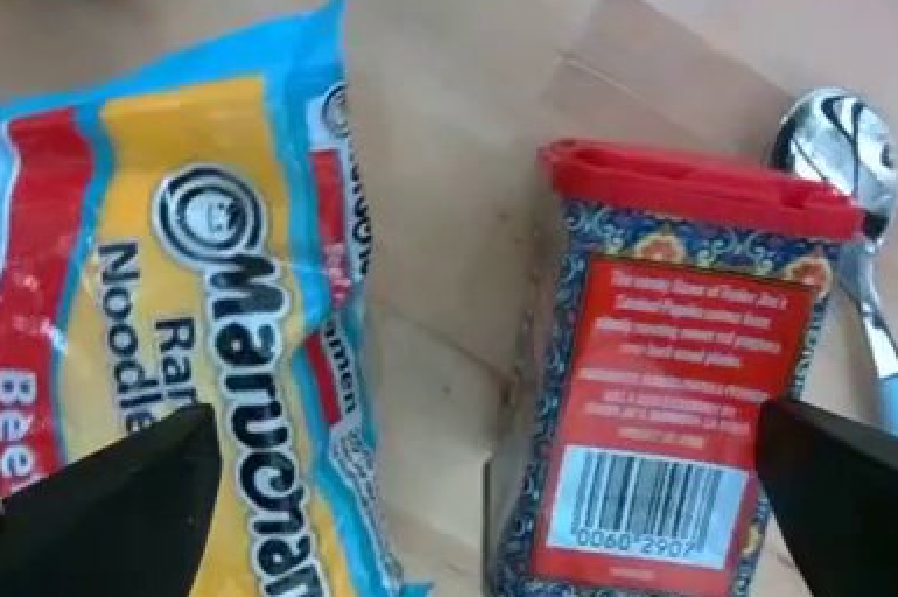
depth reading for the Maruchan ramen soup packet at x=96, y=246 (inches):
5.8
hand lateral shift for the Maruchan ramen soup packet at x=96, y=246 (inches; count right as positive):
-3.0
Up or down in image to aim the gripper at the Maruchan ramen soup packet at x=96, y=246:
up
